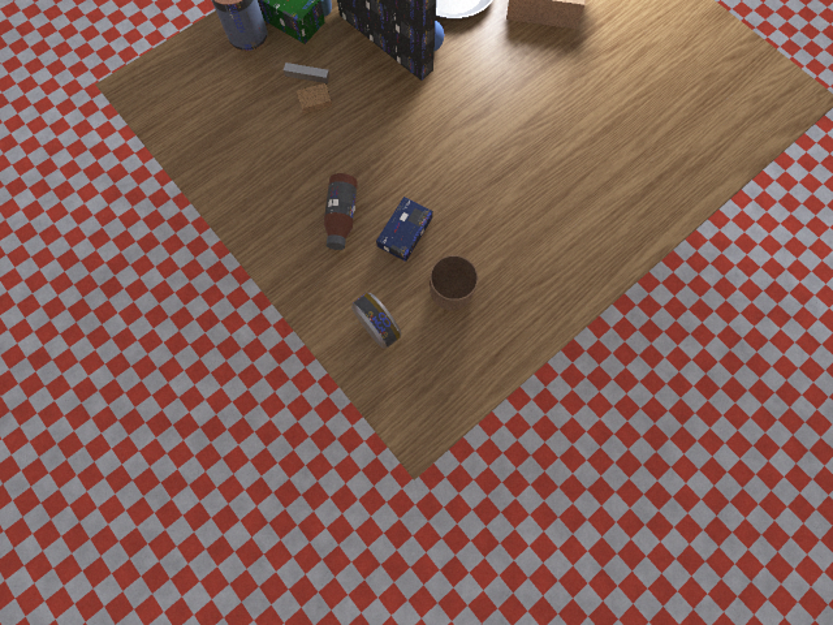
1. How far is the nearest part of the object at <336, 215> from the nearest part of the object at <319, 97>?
About 0.158 m
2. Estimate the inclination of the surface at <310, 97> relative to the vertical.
About 90 degrees
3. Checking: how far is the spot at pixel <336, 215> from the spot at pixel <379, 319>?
About 0.200 m
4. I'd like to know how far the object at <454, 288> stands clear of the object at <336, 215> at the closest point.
About 0.148 m
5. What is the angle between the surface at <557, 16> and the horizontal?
About 90 degrees
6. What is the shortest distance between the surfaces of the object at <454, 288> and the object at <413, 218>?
About 0.052 m
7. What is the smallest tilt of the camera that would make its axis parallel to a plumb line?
About 16 degrees
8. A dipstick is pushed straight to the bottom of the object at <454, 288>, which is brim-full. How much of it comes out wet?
About 0.056 m
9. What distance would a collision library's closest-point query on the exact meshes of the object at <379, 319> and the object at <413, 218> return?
About 0.089 m
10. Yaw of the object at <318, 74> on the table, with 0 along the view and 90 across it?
About 80 degrees
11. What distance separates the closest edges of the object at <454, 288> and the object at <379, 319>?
About 0.077 m
